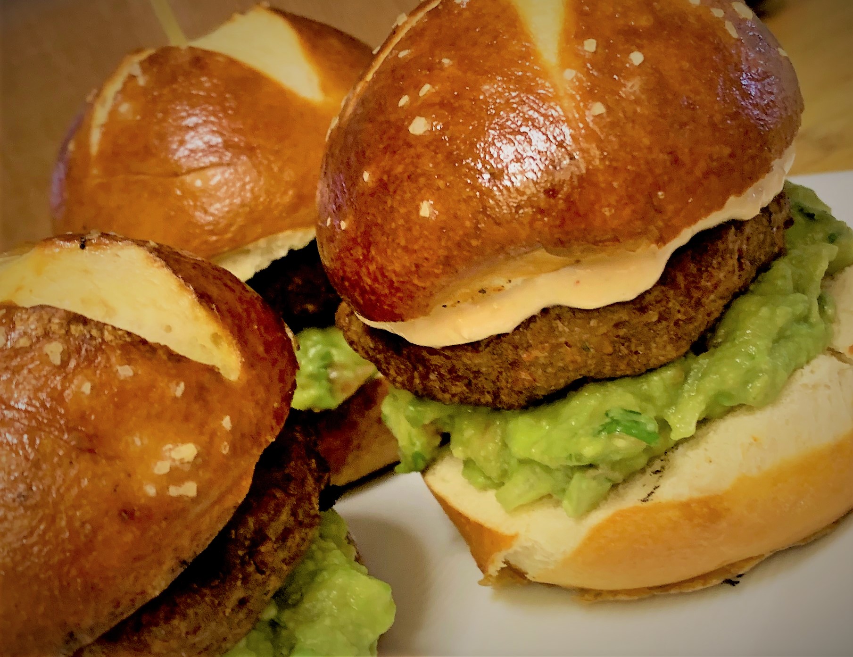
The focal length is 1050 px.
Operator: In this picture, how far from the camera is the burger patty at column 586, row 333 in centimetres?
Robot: 15.5 cm.
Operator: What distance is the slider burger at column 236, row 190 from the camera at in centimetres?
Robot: It's 20.2 cm away.
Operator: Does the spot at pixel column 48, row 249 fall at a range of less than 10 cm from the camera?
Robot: no
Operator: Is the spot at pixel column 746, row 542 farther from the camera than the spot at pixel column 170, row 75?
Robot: no
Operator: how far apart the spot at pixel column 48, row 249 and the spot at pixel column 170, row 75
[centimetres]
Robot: The distance is about 6.5 cm.
